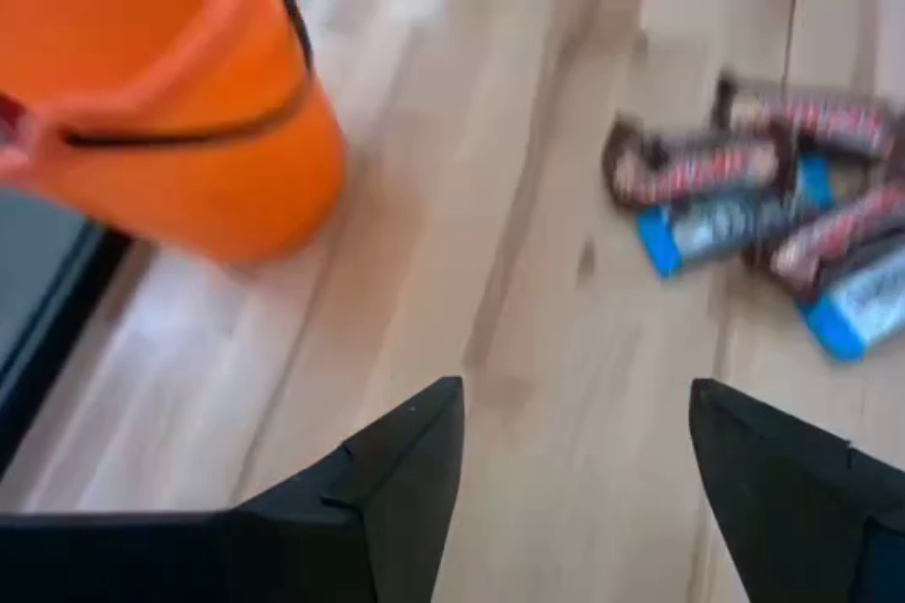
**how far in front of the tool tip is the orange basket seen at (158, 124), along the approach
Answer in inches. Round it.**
Around 4 in forward.

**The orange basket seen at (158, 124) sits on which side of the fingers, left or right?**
left

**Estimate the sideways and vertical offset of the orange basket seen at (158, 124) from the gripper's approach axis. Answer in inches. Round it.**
It's 5 in left and 2 in up.

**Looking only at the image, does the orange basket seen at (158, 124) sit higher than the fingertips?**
Yes.

